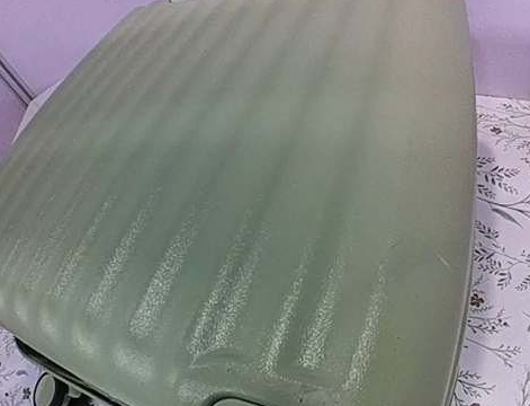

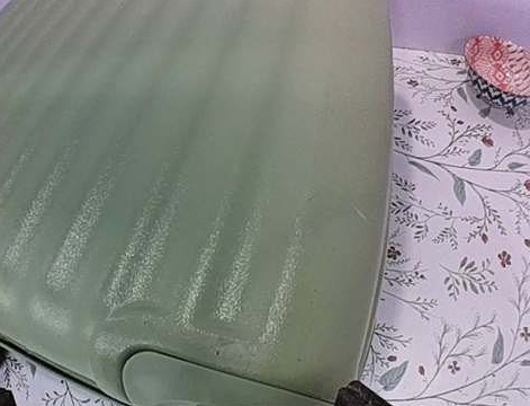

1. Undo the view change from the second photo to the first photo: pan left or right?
right
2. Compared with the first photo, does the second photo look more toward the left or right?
right
